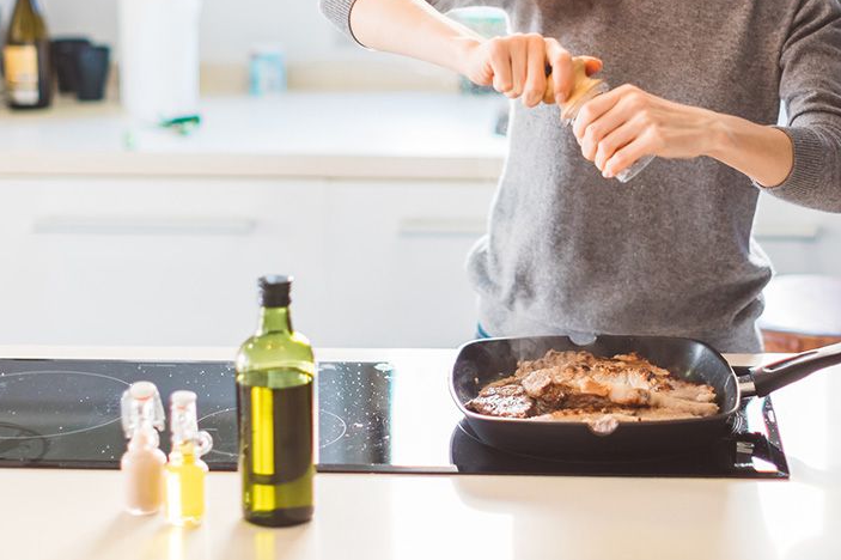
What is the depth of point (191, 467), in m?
1.38
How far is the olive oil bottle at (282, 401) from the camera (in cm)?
135.3
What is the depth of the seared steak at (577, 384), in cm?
158.0
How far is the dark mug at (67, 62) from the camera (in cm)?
337.5
